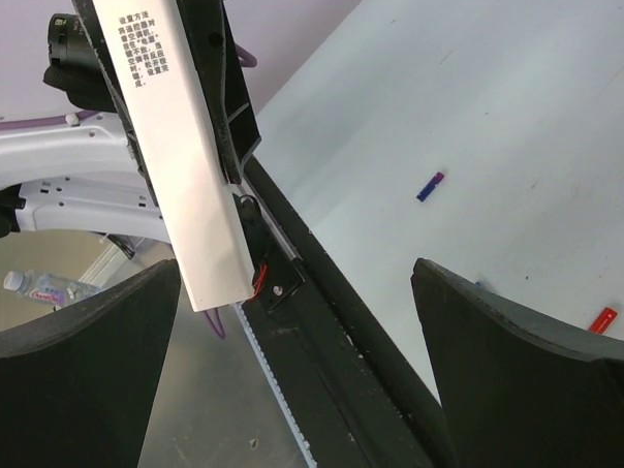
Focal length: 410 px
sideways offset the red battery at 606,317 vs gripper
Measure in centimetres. Right by 27.9 centimetres
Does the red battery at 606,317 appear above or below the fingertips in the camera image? Below
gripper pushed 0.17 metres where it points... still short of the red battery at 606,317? Nope
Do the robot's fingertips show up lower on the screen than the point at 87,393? Nope
